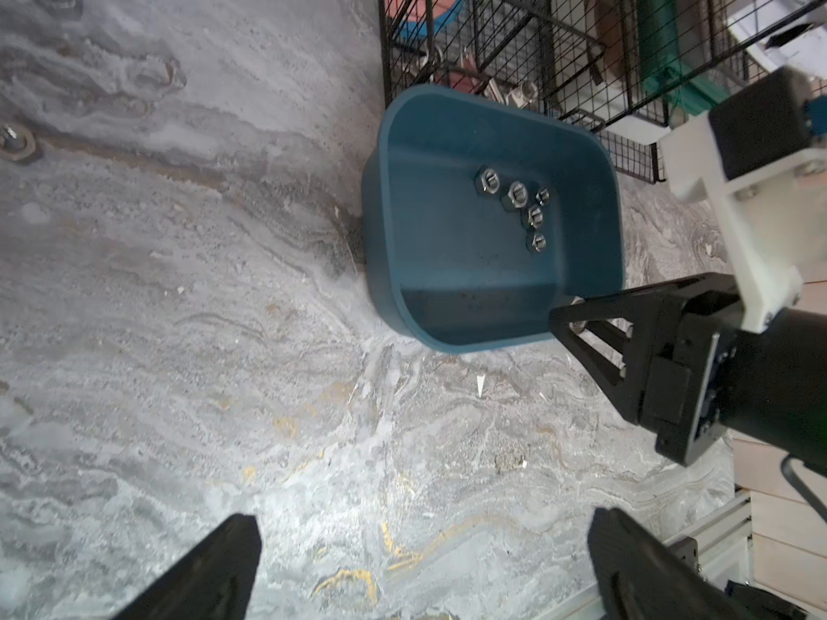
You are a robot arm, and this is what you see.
Input: The small silver nut @ [537, 241] right of the gripper? Answer yes or no.
Output: Yes.
Input: How far must I push the gripper forward so the fingertips line up with the small silver nut @ [537, 241]? Answer in a sentence.
Output: It's 28.0 centimeters.
